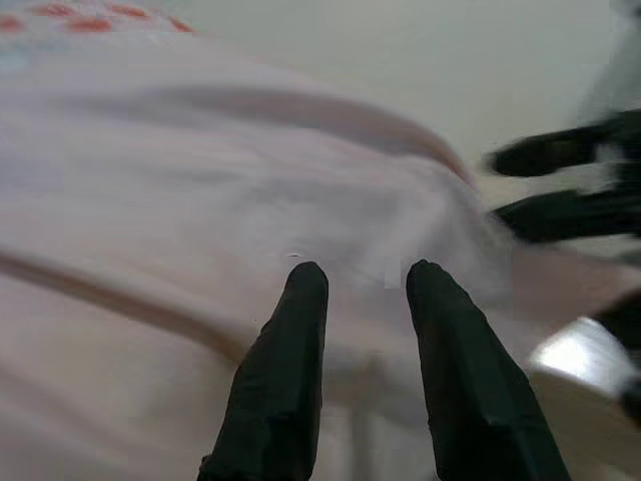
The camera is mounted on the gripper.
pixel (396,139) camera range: 24.8 centimeters
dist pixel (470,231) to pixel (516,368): 17.8 centimeters
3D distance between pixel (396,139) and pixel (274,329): 19.8 centimeters
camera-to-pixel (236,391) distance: 6.5 centimeters
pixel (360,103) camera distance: 24.5 centimeters
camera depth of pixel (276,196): 19.6 centimeters
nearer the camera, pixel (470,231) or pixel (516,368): Pixel (516,368)
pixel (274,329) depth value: 7.4 centimeters
